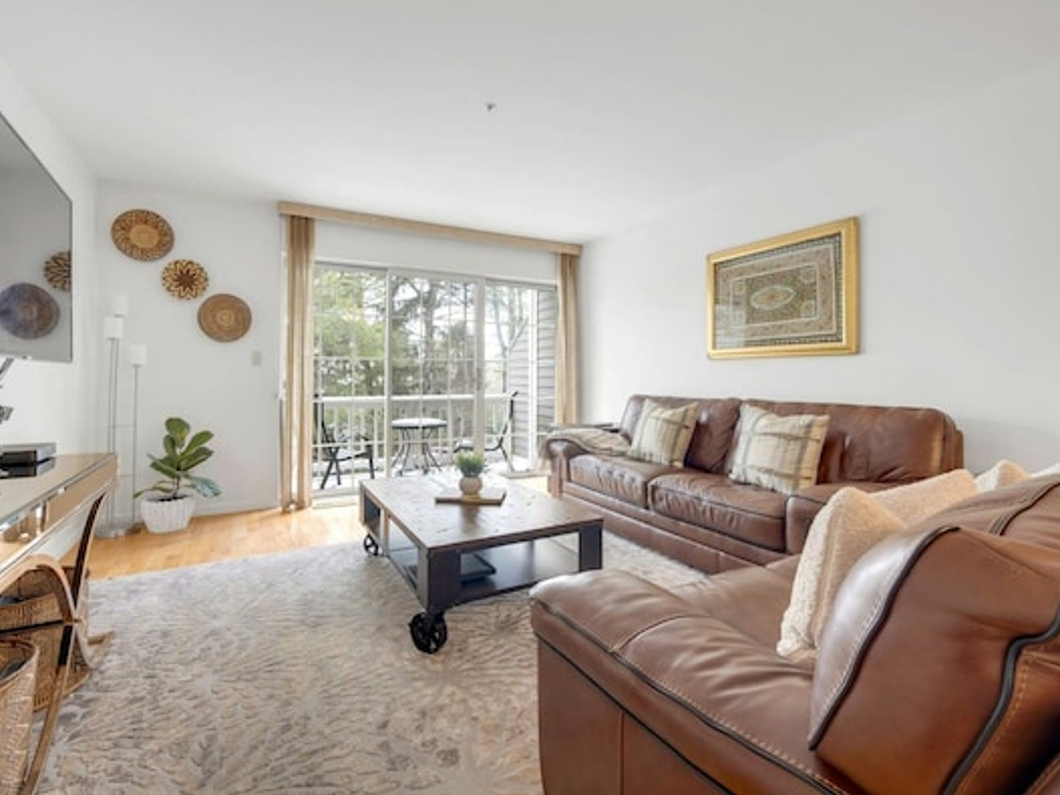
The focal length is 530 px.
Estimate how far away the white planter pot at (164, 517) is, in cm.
343.6
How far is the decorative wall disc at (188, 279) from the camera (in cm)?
379.1
